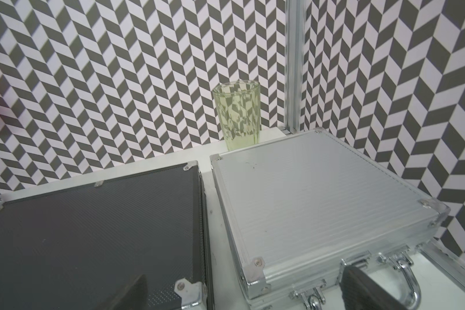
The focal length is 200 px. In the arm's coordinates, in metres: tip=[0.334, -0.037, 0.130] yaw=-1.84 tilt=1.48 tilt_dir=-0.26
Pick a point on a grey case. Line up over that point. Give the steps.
Grey case: at (319, 211)
Spot straight below the gripper: below the picture
Offset right in the picture ≈ 0.091 m
Offset up in the picture ≈ 0.100 m
Picture right, in the arm's axes = (cos(yaw), sin(yaw)) = (cos(-1.84), sin(-1.84)) = (-0.266, -0.964)
Picture up, in the arm's axes = (-sin(yaw), cos(yaw)) = (0.964, -0.266)
Move = offset right * picture right + offset up * picture up = 0.091 * (-0.266, -0.964) + 0.100 * (0.964, -0.266) = (0.072, -0.114) m
Target = tip + move = (0.334, -0.037) + (0.072, -0.114) = (0.406, -0.151) m
Length of the move = sqrt(0.072^2 + (-0.114)^2) = 0.135 m
Lined up before moving (within 0.02 m)? 0.135 >= 0.02, so no
